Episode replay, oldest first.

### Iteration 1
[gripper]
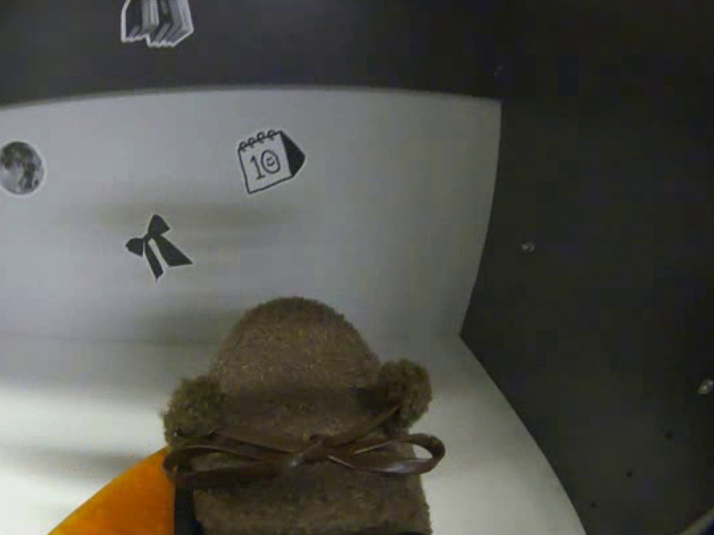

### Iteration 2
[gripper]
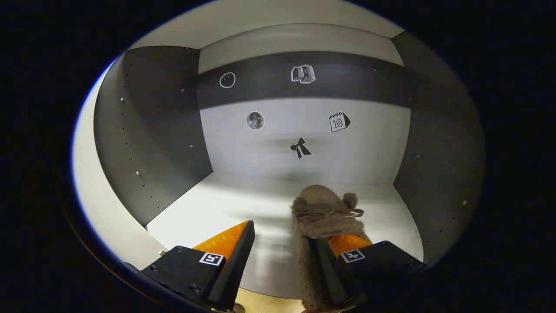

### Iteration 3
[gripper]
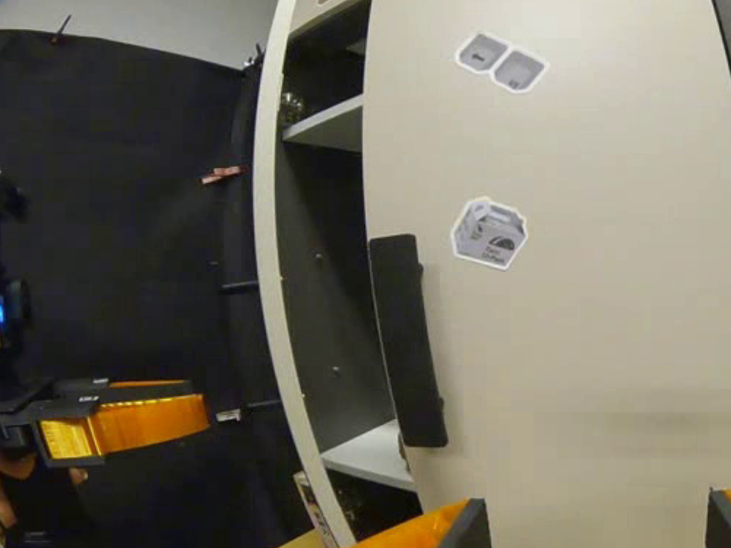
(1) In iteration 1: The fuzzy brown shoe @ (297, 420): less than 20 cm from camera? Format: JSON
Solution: {"estimate": true}
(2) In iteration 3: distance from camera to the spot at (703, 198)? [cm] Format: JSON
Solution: {"estimate_cm": 22}
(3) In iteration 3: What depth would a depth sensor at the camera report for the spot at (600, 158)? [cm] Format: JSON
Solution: {"estimate_cm": 26}
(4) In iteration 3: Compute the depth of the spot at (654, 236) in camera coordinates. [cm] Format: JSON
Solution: {"estimate_cm": 24}
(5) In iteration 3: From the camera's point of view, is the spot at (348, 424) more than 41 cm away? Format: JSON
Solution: {"estimate": true}
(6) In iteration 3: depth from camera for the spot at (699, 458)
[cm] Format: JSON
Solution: {"estimate_cm": 23}
